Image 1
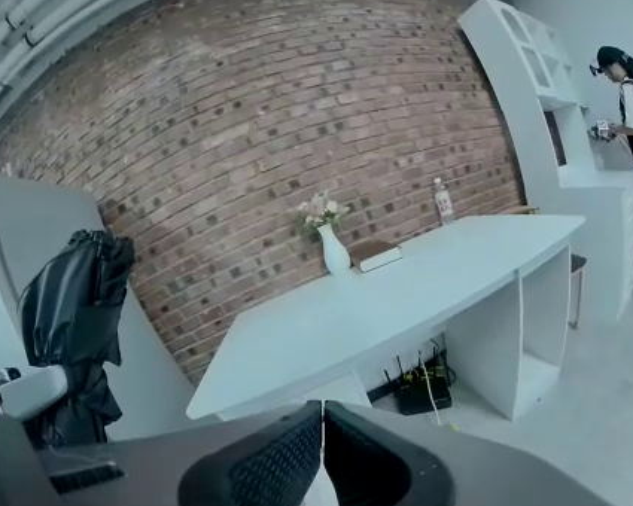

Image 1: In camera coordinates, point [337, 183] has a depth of 95.8 centimeters.
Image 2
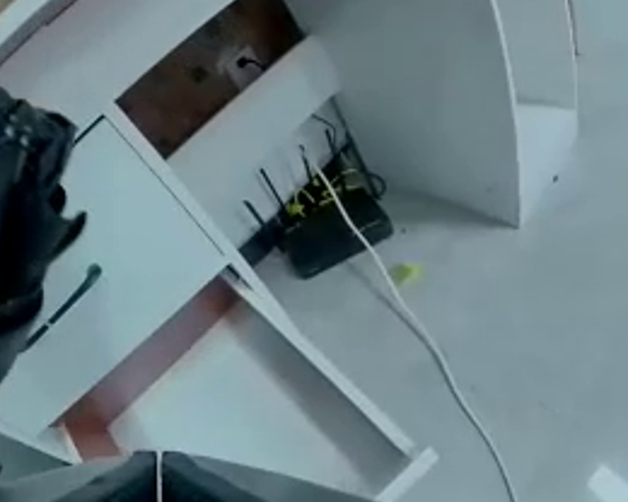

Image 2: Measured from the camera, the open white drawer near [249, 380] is 46.5 centimeters away.
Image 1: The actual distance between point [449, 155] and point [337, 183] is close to 62.9 centimeters.
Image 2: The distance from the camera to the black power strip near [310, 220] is 100.7 centimeters.
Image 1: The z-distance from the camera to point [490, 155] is 107.7 centimeters.
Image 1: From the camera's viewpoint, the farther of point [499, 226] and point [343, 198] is point [343, 198].
